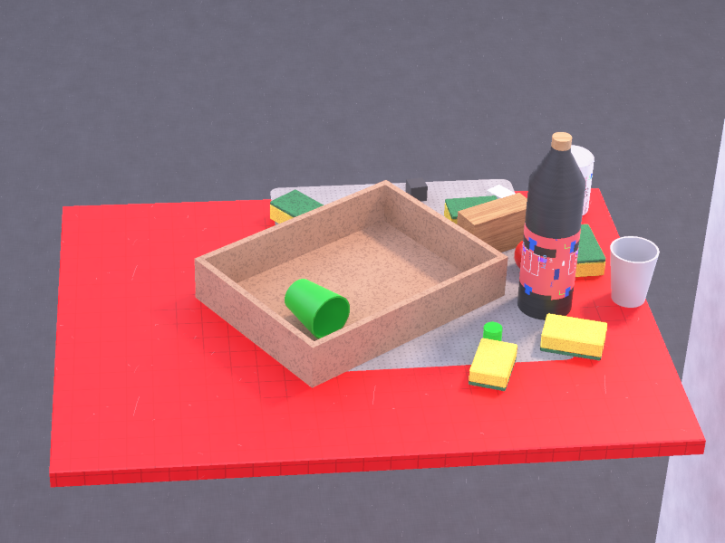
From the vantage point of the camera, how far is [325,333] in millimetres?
2780

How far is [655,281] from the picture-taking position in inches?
177.91

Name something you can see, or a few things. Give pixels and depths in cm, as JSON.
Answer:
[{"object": "cup", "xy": [317, 308], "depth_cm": 272.8}, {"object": "sponge", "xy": [493, 364], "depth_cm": 269.2}]

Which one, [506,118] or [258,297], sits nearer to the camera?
[258,297]

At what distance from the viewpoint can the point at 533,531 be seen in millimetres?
3730

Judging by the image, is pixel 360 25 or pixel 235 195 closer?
pixel 235 195

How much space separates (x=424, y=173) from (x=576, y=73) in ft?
2.574

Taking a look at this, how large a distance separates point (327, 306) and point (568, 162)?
1.442 feet

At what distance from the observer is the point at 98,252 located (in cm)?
296.3

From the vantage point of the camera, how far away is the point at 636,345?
2792 mm

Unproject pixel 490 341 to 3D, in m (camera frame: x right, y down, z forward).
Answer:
(0.197, 0.108, 2.740)

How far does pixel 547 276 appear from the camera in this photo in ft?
9.164

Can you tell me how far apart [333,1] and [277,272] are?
303.2cm

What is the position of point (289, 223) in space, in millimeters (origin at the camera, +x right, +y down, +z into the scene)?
(-119, -79, 2917)

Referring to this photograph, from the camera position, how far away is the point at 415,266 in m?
2.952

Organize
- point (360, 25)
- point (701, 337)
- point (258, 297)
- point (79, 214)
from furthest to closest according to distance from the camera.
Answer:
1. point (360, 25)
2. point (701, 337)
3. point (79, 214)
4. point (258, 297)

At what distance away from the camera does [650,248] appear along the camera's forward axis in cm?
286.9

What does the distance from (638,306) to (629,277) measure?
0.223ft
